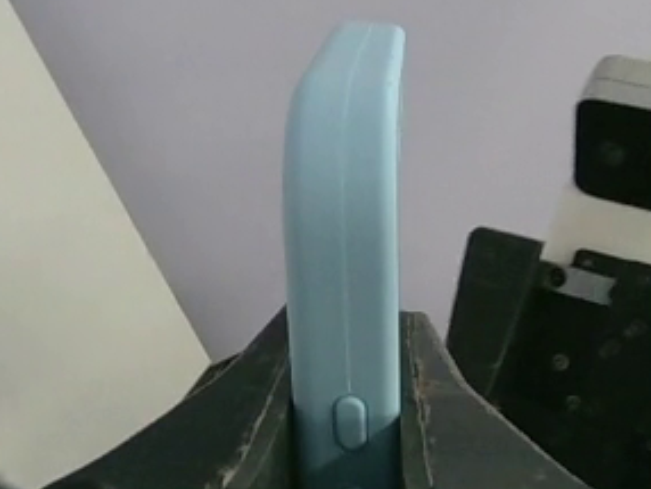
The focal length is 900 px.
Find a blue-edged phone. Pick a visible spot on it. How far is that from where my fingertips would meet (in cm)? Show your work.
Where the fingertips would meet: at (358, 327), depth ≈ 14.9 cm
Blue-edged phone: at (340, 155), depth ≈ 9.9 cm
Forward = object depth − fingertip depth = 9.9 − 14.9 = -5.0 cm
Right of the fingertips ≈ 0.0 cm
Down from the fingertips ≈ -2.5 cm
Distance = √(forward² + right² + down²) = √((-5.0)² + 0.0² + (-2.5)²) = 5.6 cm
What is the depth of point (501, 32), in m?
0.78
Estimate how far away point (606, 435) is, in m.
0.26
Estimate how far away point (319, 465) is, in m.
0.10
